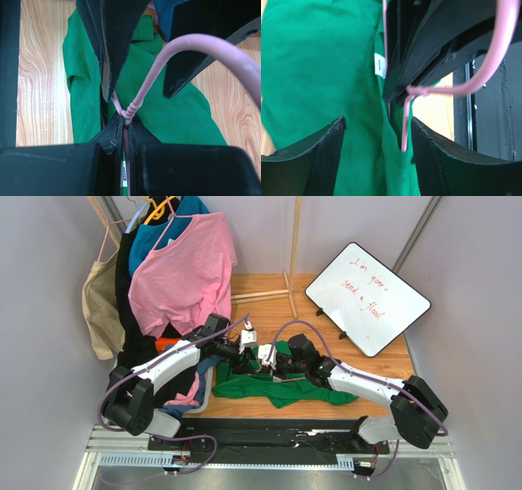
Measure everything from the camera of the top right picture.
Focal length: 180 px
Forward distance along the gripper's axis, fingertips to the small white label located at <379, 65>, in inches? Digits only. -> 4.0
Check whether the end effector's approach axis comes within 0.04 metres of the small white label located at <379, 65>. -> Yes
